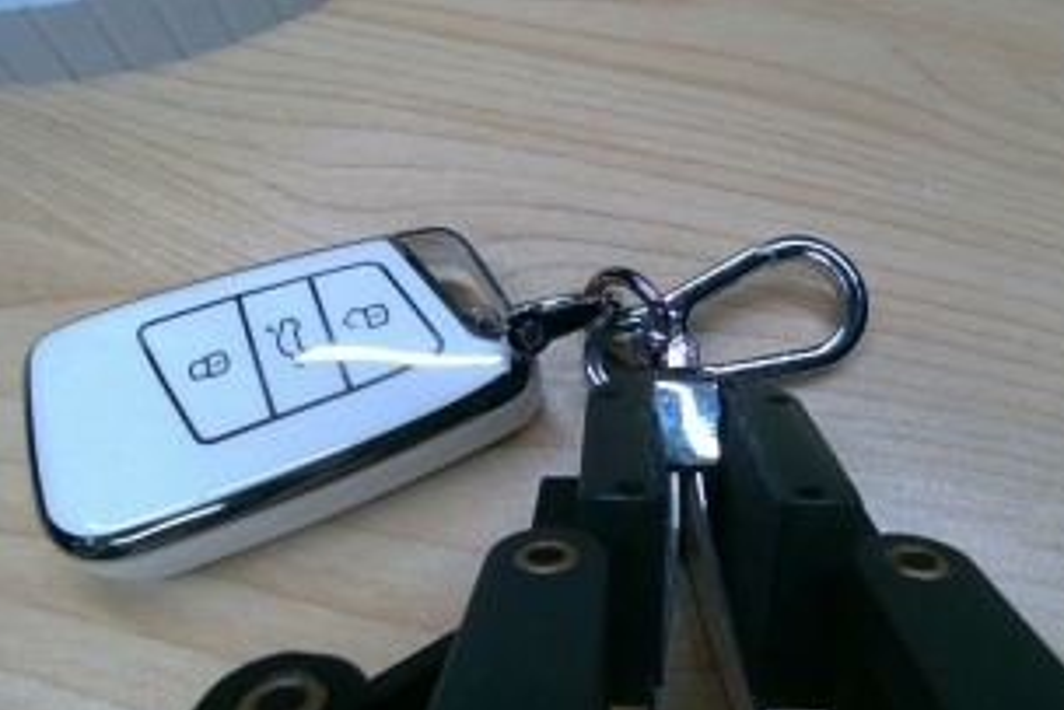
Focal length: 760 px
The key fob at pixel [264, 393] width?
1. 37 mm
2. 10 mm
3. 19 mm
1.
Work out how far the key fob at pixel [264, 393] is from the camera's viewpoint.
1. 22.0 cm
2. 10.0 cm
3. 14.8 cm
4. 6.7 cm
2.
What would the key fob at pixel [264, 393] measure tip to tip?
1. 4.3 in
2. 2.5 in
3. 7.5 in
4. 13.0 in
2.
